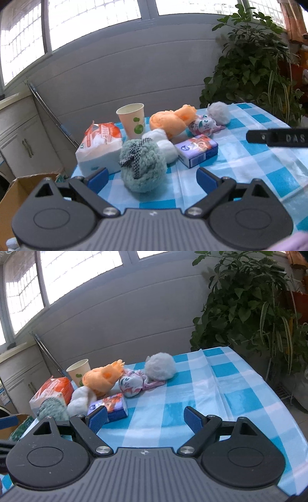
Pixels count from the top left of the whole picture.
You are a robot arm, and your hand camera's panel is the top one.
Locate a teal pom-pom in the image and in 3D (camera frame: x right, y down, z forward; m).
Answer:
(143, 165), at (-0.012, 0.039, 0.180)

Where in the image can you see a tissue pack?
(100, 145)

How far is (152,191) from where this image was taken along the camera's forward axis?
21.6 centimetres

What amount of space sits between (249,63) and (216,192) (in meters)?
0.791

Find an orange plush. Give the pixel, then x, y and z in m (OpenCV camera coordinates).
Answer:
(169, 121), at (0.033, -0.028, 0.292)

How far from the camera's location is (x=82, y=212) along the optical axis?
5.4 cm

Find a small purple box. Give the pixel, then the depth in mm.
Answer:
[197, 150], 242 mm

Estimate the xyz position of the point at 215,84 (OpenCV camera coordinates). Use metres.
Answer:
(0.352, -0.287, 0.729)

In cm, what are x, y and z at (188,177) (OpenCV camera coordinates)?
(5.8, 6.9, 22.5)

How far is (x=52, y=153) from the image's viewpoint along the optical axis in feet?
3.261

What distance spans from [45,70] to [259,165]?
1.216 meters

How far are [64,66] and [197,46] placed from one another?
0.852 metres

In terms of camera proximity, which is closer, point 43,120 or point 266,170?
point 266,170

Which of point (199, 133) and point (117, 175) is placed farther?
point (199, 133)

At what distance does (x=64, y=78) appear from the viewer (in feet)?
2.554

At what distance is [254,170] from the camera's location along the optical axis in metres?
0.199

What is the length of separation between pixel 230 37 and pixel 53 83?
1.170m

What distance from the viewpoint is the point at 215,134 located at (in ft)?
1.050

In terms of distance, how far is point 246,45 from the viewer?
1.881 ft

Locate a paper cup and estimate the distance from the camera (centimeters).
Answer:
[131, 119], 33.2 centimeters

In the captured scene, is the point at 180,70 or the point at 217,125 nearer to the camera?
the point at 217,125

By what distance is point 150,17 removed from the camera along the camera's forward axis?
2.145ft
